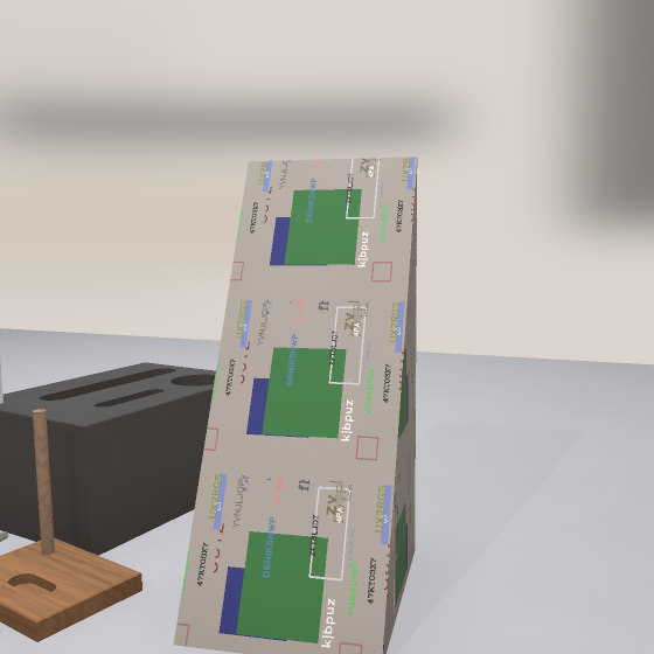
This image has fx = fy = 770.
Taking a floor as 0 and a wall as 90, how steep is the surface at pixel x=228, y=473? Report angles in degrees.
61°
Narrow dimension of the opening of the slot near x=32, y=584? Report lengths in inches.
0.4 inches
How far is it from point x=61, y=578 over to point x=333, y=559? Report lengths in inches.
4.7 inches
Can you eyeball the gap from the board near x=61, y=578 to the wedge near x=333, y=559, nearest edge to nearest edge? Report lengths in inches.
1.2 inches
